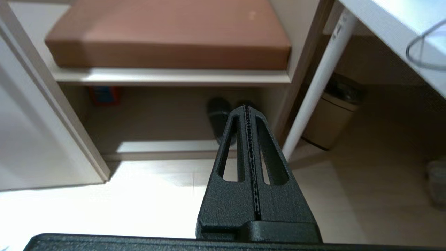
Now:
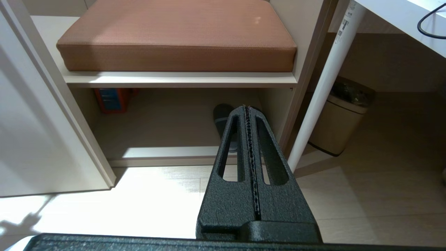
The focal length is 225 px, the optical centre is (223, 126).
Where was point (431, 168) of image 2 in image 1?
[416, 162]
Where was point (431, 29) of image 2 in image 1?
[419, 55]
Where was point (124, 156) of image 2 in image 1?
[117, 150]
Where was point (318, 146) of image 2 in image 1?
[310, 140]
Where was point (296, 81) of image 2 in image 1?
[290, 80]
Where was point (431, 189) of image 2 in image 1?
[415, 182]
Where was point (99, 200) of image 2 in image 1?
[93, 194]
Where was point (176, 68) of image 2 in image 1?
[169, 65]
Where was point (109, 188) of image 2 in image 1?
[103, 182]
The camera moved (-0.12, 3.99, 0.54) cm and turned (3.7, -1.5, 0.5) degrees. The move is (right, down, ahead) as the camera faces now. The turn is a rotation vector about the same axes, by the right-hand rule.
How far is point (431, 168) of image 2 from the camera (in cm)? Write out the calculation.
Match in image 1: (416, 162)
Lens distortion: small
Corrected for the turn = (416, 162) rotated by (-3.7, 1.5, -0.5) degrees = (429, 176)
Parallax in y = 176 - 168 = 8 px, too small to triangulate
Depth ≈ 98.8 cm
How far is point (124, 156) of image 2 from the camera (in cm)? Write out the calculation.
Match in image 1: (117, 150)
Lens distortion: small
Corrected for the turn = (117, 150) rotated by (-3.7, 1.5, -0.5) degrees = (123, 165)
Parallax in y = 165 - 156 = 9 px, too small to triangulate
Depth ≈ 89.9 cm
